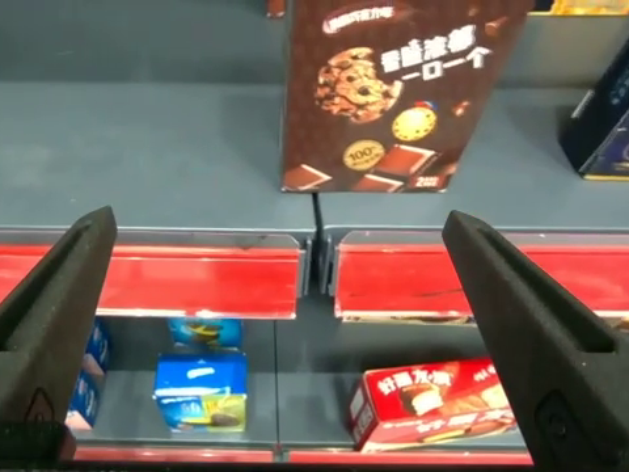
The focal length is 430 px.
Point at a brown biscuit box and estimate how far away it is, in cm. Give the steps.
Pixel: (399, 59)
Edges: (287, 96), (488, 96)
Apparent size = 488 - 287 = 201 px
Real size: about 8.8 cm
Distance = focal length * real size / apparent size = 430 * 8.8 / 201 = 18.8 cm
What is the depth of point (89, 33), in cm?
36.0
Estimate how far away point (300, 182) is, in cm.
22.7
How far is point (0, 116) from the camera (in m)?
0.285
